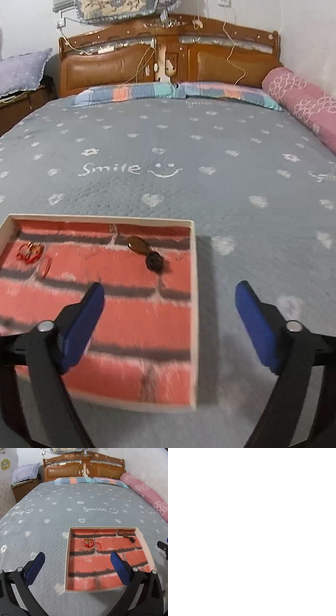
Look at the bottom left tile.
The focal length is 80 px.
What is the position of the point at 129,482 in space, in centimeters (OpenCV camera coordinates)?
(84.4, -87.2, 105.0)

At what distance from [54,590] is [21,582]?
0.195m

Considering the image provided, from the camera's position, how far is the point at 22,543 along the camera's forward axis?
0.921ft

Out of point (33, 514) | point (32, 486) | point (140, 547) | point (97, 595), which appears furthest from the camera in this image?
point (32, 486)

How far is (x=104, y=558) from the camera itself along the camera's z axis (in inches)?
10.48

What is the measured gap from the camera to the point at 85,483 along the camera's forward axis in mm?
1043

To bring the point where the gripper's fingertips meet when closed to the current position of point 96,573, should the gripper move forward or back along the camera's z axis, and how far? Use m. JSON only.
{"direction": "forward", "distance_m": 0.097}

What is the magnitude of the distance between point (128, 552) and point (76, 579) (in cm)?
22.2

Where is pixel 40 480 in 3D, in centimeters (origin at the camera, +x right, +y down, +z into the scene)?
(-90.2, -110.5, 125.8)

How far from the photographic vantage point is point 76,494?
26.89 inches

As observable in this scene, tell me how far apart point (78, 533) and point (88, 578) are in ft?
0.626

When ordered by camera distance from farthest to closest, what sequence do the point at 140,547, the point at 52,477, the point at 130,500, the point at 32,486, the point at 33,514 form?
the point at 52,477, the point at 32,486, the point at 130,500, the point at 33,514, the point at 140,547

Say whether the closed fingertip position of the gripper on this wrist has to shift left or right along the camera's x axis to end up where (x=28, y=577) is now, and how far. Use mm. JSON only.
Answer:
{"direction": "left", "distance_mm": 43}

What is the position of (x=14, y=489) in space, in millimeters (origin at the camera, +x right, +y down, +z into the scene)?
(-1430, -897, 1021)

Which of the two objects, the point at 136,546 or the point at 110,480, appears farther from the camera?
the point at 110,480

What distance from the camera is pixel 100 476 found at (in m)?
1.308

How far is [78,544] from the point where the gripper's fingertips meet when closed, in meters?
0.176

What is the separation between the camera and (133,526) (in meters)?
0.403

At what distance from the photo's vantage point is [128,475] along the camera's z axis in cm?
107.9

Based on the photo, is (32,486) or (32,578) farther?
(32,486)

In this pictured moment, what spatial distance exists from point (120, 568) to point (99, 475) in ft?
5.590

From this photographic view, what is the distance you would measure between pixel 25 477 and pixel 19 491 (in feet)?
1.059

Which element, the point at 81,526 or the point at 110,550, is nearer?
the point at 110,550

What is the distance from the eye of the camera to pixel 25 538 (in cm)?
30.3

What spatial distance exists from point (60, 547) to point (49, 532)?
103 millimetres

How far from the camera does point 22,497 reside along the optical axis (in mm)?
1188

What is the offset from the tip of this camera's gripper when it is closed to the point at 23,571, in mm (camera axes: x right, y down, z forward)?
(-49, 9, -75)
